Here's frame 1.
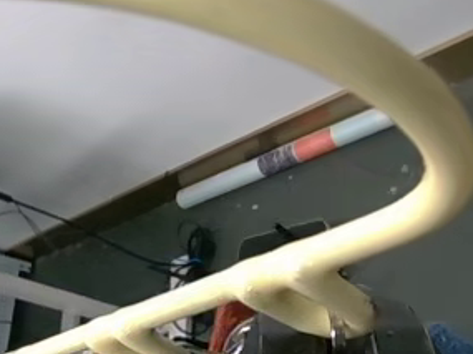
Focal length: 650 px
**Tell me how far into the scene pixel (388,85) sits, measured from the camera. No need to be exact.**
Around 2 in

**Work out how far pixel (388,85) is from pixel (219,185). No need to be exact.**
Around 57 in

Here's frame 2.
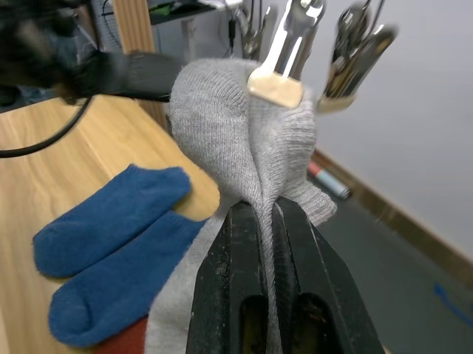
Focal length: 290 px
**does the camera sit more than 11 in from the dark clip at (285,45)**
No

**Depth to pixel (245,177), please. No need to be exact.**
Around 4 in

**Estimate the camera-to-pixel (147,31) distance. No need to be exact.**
Around 17 in

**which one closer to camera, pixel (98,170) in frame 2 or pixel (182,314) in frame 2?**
Pixel (182,314) in frame 2

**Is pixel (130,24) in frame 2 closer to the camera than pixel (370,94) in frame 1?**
No

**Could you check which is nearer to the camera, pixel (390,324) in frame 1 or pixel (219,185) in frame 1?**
Pixel (390,324) in frame 1

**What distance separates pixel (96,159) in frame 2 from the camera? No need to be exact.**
Around 15 in

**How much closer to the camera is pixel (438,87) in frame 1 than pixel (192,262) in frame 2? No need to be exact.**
2 in

